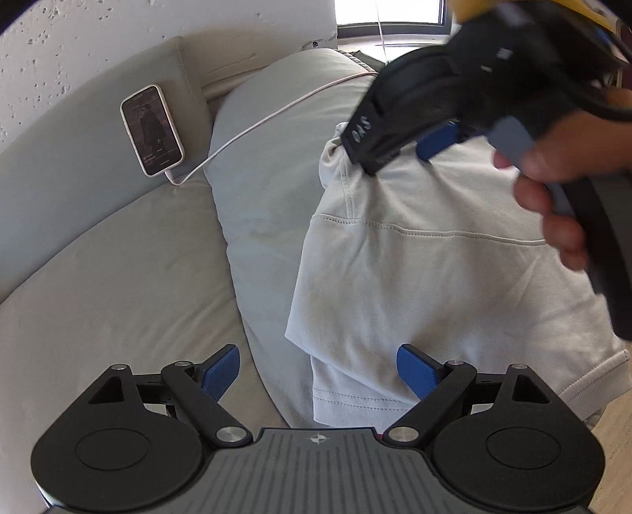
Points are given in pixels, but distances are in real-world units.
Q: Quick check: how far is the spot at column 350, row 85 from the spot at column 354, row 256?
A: roughly 31.8 centimetres
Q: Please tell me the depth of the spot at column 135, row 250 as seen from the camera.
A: roughly 37.3 centimetres
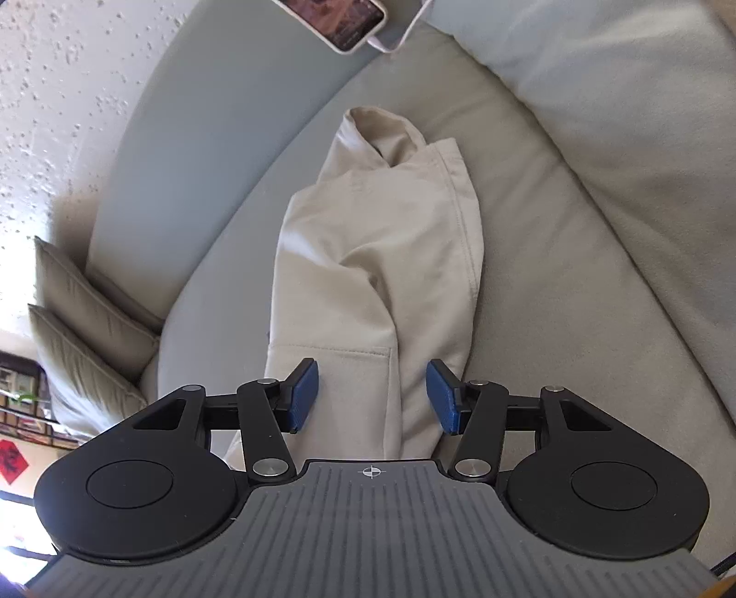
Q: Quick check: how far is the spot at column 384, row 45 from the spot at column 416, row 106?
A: roughly 14.9 centimetres
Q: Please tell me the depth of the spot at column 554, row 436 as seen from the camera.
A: roughly 6.4 centimetres
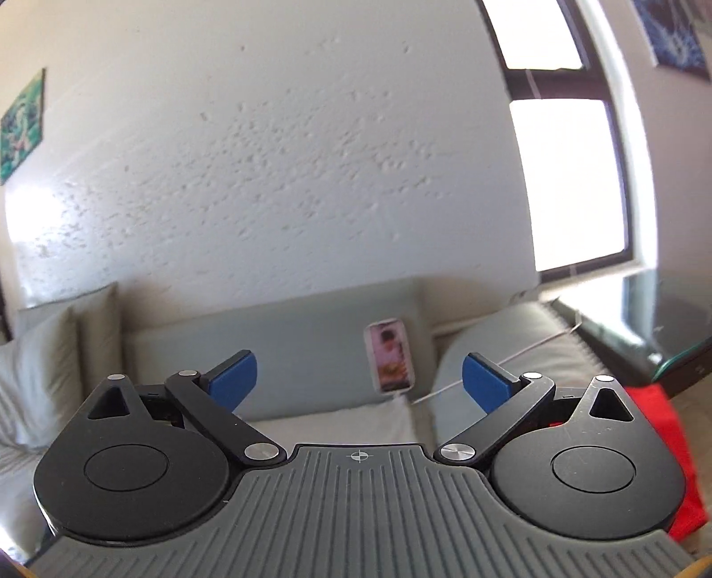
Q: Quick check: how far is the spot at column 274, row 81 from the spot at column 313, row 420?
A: roughly 88.0 centimetres
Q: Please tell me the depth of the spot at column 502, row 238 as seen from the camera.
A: roughly 84.5 centimetres
